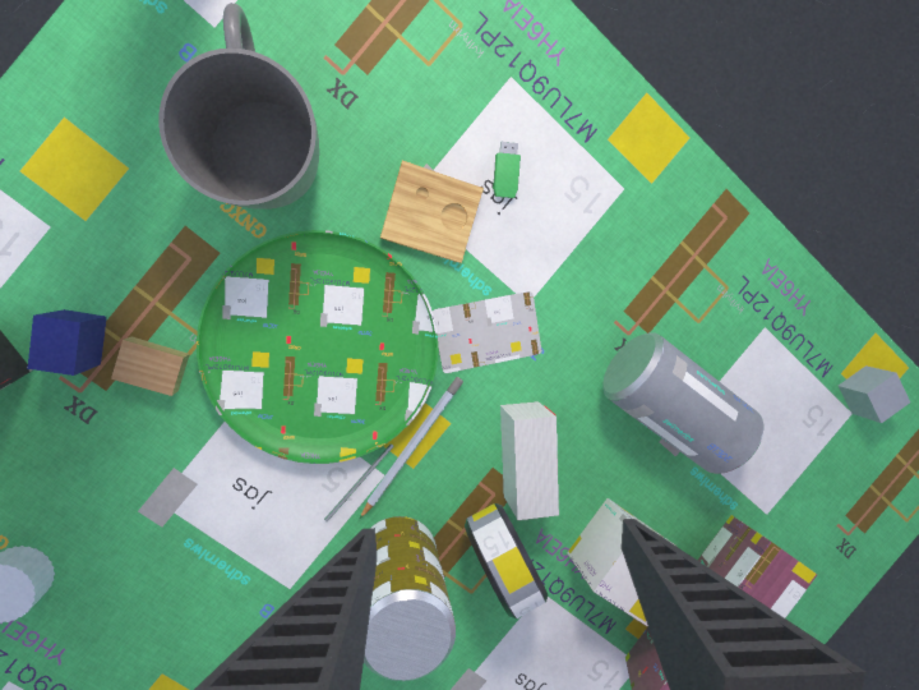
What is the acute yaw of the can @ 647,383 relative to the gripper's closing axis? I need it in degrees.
About 38°
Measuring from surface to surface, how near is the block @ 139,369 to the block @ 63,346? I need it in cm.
About 1.5cm
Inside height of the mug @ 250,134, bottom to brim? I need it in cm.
About 9.3cm
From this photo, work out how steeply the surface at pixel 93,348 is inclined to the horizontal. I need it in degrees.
About 90°
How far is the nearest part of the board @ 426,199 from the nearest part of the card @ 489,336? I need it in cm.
About 3.3cm
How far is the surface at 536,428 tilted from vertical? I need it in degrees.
About 90°
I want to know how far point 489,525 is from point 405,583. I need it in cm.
About 8.7cm
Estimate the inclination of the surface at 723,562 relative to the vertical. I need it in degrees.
About 25°
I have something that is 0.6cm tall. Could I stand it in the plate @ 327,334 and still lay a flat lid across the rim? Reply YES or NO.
YES
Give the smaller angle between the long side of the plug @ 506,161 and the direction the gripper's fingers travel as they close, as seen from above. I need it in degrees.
About 84°
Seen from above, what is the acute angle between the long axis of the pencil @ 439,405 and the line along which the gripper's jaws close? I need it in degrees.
About 52°
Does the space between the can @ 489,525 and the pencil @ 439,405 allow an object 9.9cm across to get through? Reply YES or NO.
NO
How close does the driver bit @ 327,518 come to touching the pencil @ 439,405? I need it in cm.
About 0.8cm
